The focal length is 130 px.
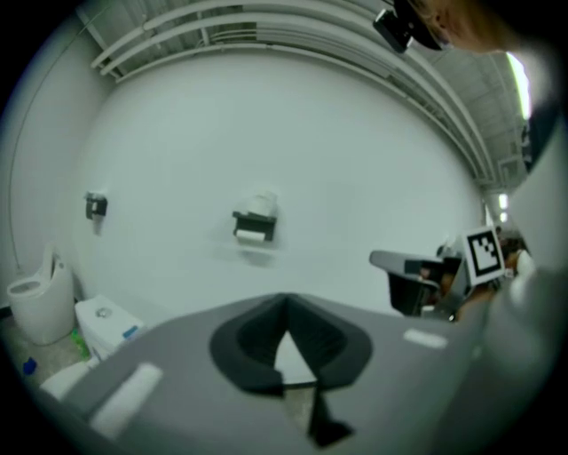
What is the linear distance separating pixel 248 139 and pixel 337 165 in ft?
1.53

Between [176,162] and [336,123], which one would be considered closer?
[176,162]

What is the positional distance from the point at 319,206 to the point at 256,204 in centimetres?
29.2

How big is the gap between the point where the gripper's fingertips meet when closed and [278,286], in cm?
51.6

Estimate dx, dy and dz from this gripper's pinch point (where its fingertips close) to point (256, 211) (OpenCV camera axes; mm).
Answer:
(-112, -110, 371)

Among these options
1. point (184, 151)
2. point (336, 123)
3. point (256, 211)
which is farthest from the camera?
point (336, 123)

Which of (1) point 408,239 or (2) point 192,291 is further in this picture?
(1) point 408,239

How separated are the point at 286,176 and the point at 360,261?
1.858 ft

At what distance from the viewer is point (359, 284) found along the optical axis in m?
0.62

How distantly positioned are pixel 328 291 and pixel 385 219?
0.51 meters

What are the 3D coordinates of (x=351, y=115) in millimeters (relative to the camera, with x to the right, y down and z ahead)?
(419, -714, 659)

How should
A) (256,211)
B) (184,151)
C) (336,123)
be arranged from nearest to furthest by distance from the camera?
(256,211) → (184,151) → (336,123)

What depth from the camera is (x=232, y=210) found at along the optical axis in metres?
0.57

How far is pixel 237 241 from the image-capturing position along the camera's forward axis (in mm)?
564

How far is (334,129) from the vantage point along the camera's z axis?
2.098 feet

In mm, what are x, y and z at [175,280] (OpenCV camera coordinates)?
(-530, 259, 513)

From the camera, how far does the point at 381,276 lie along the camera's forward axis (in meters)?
0.64

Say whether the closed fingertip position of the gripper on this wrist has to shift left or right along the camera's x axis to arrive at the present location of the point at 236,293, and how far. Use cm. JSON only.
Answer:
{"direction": "left", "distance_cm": 22.9}

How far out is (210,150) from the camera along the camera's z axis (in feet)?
1.84

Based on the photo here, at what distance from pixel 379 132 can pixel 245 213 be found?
3.229 ft

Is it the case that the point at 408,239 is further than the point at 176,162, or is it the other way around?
the point at 408,239

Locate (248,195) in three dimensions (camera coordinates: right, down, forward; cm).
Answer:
(-16.2, -13.7, 57.6)

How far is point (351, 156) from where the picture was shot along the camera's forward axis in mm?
642

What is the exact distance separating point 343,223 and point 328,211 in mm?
95

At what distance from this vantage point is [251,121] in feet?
1.93

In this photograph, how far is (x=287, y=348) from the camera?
0.57 metres

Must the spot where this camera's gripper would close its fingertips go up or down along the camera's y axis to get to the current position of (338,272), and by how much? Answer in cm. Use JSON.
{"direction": "down", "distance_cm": 17.1}
